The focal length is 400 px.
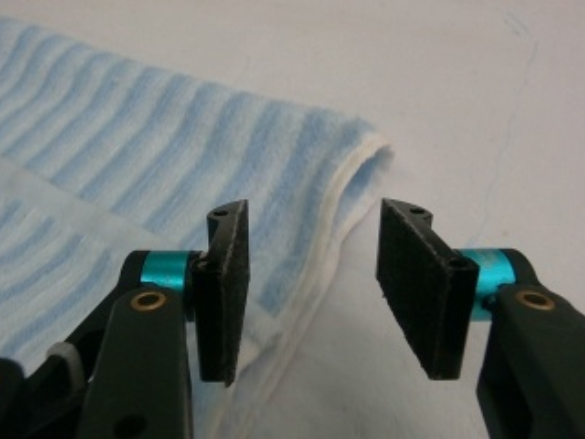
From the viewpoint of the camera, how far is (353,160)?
0.155 metres

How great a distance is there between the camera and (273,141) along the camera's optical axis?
0.177m

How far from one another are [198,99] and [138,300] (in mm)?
152

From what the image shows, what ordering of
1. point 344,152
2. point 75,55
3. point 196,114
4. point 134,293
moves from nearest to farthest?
point 134,293 → point 344,152 → point 196,114 → point 75,55

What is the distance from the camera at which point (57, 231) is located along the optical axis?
0.161 metres

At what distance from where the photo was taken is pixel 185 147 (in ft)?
0.593

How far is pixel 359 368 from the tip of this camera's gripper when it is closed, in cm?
4.4

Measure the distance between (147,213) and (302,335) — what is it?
0.082 metres

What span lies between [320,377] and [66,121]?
0.178 meters

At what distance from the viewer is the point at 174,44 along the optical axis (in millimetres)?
229

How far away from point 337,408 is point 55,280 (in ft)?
0.369

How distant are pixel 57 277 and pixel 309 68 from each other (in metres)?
0.152

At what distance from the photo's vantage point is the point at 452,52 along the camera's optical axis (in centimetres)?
20.1

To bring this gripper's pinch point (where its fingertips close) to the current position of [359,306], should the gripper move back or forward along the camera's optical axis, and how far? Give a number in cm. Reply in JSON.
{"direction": "forward", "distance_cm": 2.0}

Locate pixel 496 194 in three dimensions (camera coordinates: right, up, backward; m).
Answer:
(0.076, 0.009, -0.152)

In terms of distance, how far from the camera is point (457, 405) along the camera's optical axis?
0.375 feet

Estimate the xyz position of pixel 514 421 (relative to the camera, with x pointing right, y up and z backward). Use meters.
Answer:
(0.035, -0.032, -0.064)

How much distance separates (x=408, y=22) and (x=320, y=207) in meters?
0.133

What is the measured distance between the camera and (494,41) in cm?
20.3

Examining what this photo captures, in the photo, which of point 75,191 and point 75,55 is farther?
point 75,55

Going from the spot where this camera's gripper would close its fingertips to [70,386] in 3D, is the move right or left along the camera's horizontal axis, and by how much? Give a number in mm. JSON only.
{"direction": "left", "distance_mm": 39}

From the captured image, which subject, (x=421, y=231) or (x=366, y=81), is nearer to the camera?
(x=421, y=231)

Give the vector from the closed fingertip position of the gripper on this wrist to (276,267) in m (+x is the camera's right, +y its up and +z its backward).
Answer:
(-0.009, -0.011, -0.030)

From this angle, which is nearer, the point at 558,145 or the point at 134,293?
the point at 134,293

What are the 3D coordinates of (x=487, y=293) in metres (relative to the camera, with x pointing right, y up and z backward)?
(0.036, -0.014, -0.075)

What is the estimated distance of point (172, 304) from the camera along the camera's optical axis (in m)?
0.066

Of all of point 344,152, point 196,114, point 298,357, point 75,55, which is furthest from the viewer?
point 75,55
